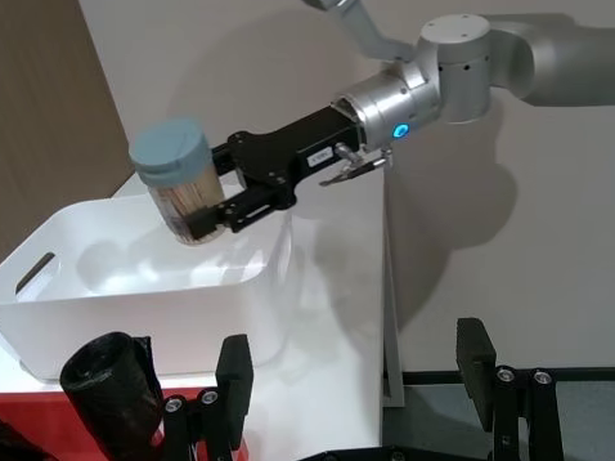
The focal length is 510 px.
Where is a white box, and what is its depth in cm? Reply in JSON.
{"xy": [117, 273], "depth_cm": 66.3}
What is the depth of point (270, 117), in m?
0.92
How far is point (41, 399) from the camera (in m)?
0.42
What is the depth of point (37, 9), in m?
0.75
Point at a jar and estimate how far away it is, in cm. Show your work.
Position in the image: (171, 157)
Edges: (152, 197), (213, 167)
Size in pixels = sqrt((213 - 152)^2 + (197 - 167)^2) = 68 px
Actual size ≈ 4.5 cm
Distance = focal length * actual size / size in pixels = 510 * 4.5 / 68 = 33.8 cm
